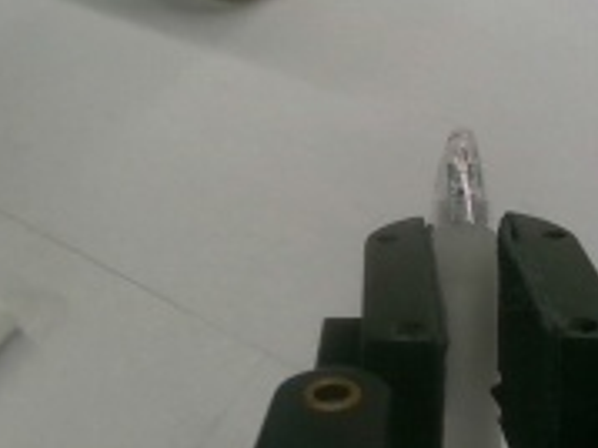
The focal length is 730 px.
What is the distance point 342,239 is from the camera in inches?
9.45

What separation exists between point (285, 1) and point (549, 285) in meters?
0.265

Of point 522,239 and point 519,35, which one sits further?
point 519,35

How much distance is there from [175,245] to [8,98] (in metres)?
0.108

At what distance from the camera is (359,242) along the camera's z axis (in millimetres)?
238

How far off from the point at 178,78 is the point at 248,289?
4.17 inches

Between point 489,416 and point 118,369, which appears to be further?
point 118,369

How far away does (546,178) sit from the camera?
0.243 metres

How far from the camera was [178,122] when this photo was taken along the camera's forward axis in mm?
284

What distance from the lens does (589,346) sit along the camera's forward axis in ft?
0.224

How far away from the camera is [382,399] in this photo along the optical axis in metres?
0.068

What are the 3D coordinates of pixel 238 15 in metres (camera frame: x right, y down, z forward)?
(-0.024, -0.089, 0.318)

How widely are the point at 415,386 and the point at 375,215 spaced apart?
0.560 ft

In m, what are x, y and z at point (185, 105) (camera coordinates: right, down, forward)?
(-0.042, -0.046, 0.289)

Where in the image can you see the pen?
[462, 192]

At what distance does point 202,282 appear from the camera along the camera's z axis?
23.8cm

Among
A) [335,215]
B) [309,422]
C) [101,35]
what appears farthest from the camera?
[101,35]

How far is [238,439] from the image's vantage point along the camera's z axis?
0.204 metres
